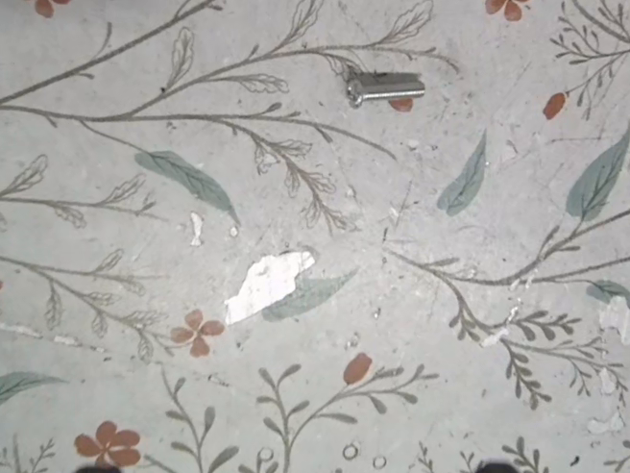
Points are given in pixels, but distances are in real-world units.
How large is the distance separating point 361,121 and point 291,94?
0.073ft

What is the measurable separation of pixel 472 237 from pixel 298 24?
0.280ft

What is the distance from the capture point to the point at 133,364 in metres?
0.205

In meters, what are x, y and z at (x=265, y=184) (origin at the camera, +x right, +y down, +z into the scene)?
(-0.015, -0.015, 0.191)

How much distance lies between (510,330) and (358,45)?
0.349 ft

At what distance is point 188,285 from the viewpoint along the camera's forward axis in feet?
0.652

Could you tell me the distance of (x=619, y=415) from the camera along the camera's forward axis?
24.8 cm

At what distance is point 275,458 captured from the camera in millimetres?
228

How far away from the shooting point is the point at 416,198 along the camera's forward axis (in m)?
0.201

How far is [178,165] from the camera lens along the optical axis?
18.4 cm

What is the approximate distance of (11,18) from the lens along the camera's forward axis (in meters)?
0.160

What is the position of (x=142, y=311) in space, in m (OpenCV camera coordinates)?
(-0.052, 0.020, 0.199)

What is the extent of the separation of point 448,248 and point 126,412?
0.111 m

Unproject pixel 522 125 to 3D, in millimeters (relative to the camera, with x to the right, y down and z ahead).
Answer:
(64, -33, 198)

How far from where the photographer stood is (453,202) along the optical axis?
20.4cm

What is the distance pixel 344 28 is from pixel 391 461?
14.2 cm

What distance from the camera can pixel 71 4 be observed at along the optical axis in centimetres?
16.2
